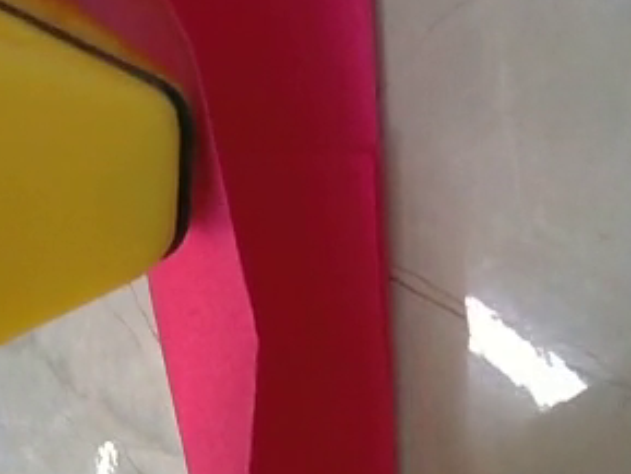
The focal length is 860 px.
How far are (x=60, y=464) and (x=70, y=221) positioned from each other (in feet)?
0.301

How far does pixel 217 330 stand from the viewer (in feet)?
0.294

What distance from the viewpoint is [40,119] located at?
0.062 metres

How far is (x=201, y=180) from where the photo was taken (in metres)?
0.082

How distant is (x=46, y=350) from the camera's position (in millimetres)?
140

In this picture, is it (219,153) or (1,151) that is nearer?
(1,151)

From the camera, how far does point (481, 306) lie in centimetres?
7.9

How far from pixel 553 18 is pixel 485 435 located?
37 millimetres

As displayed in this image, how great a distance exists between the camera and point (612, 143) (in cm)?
6.9

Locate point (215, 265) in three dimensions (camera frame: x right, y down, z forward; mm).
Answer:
(-10, 3, 86)

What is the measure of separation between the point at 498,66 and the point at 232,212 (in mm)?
27

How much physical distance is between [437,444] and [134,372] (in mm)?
54

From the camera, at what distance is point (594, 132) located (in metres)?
0.070

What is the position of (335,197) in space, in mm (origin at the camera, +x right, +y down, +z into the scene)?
(2, -4, 83)

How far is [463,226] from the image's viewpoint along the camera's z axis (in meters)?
0.080

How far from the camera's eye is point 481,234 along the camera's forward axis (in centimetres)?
7.9

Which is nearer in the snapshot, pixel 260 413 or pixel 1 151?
pixel 1 151

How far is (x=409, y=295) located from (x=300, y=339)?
0.012 m

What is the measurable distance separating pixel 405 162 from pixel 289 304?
0.057 feet

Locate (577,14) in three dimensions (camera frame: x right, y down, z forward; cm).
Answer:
(2.0, -1.7, 7.0)
